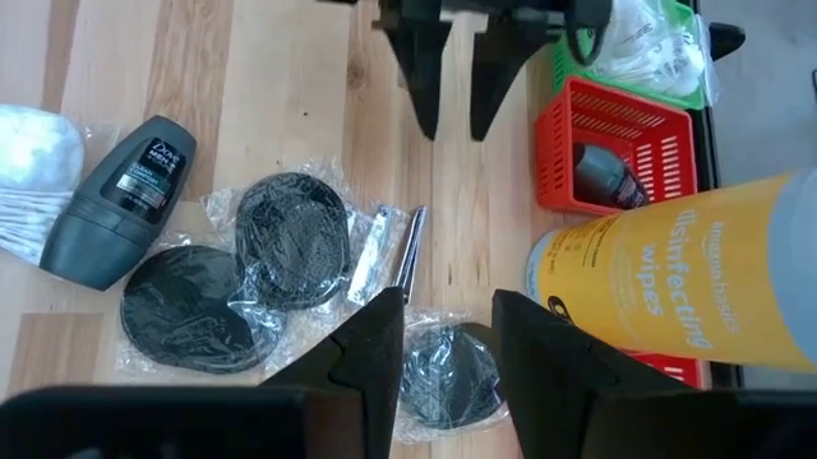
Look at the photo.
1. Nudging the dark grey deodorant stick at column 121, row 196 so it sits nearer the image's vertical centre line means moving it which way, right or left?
Right.
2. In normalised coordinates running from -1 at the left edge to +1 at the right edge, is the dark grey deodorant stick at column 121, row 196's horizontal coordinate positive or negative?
Negative.
